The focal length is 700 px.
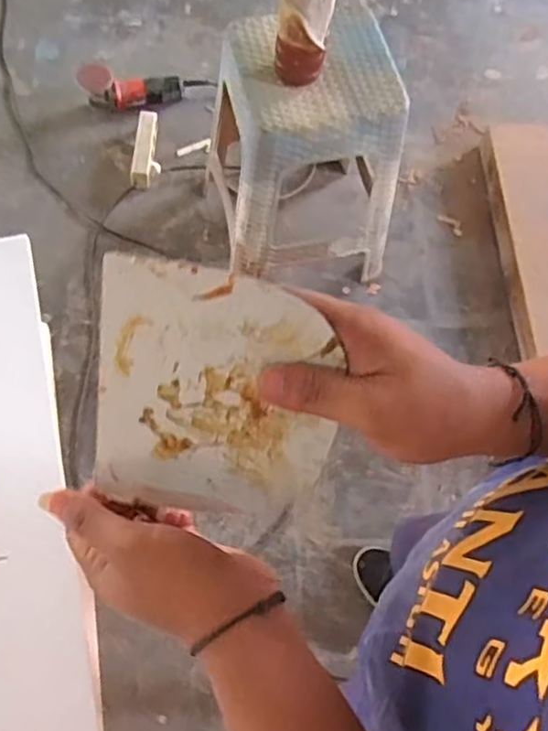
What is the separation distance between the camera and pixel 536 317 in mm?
1552

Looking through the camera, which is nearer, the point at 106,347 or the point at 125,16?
the point at 106,347

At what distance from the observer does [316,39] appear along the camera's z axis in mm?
1132

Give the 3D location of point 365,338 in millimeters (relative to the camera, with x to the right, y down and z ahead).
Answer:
(41, -12, 324)

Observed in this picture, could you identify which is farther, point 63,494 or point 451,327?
point 451,327

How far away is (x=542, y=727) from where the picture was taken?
230 mm

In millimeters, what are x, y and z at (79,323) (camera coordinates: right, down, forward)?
(-434, -92, 1522)

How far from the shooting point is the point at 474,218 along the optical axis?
5.661 ft

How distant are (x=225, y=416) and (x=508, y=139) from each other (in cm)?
160.5

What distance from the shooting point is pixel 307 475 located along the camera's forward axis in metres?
0.369

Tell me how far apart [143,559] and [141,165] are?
4.881 ft

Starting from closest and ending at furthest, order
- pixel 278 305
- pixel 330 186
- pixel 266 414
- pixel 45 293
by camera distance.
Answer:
pixel 278 305, pixel 266 414, pixel 45 293, pixel 330 186

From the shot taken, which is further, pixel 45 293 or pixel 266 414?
pixel 45 293

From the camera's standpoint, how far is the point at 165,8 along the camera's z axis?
6.483ft

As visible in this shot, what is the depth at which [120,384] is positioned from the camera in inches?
13.70

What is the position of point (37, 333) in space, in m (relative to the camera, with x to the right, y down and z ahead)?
(-0.289, -0.039, 0.833)

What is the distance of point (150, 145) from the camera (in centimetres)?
170.6

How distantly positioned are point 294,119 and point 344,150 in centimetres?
11.0

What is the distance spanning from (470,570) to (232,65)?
3.719ft

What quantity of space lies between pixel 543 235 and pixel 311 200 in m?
0.529

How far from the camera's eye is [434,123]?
1.812 m

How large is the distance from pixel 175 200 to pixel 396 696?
1.460m

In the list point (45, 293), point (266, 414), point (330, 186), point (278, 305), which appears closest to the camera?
point (278, 305)
